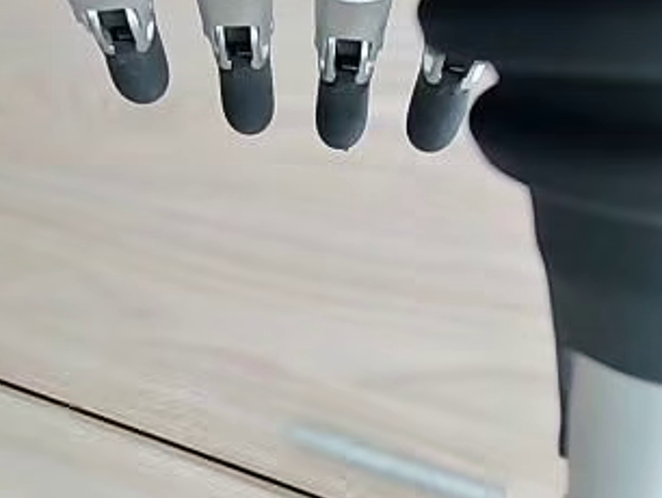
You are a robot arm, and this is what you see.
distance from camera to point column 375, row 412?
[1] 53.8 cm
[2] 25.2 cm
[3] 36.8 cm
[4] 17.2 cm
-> [3] 36.8 cm
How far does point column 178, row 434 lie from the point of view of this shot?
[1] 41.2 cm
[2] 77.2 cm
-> [1] 41.2 cm
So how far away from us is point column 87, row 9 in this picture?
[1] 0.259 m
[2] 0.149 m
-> [2] 0.149 m
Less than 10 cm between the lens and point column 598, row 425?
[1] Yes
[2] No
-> [1] Yes
